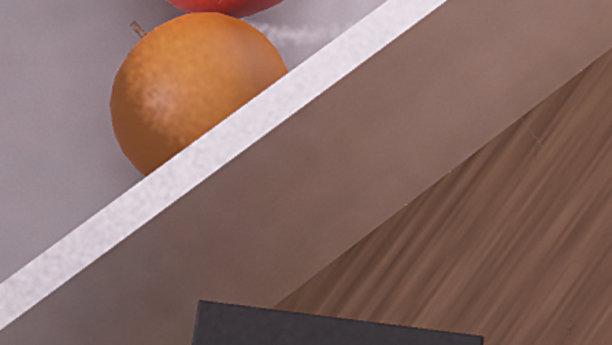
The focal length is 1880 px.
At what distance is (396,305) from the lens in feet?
2.22

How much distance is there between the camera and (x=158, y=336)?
603 millimetres

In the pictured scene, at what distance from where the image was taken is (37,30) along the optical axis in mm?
710

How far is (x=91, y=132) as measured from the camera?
0.69 metres

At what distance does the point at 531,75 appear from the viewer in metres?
0.67

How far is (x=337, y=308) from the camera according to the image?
67.6 cm

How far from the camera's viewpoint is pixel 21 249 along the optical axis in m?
0.68

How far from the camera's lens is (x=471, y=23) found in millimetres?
568

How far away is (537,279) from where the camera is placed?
2.240 feet

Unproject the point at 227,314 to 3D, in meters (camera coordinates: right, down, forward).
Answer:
(-0.019, 0.034, 0.448)
